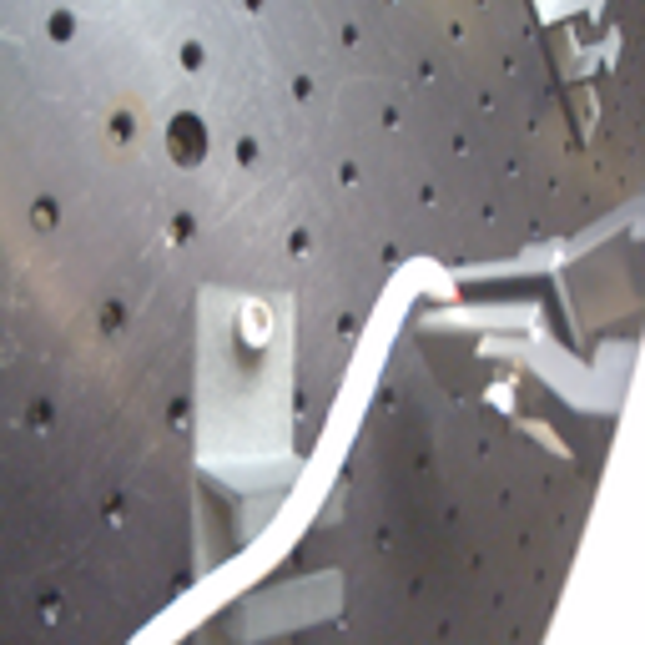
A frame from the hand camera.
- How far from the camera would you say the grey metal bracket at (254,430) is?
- 13.8 centimeters.
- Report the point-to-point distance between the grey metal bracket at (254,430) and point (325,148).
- 6.5 centimeters.
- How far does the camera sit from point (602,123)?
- 26.9 centimeters.
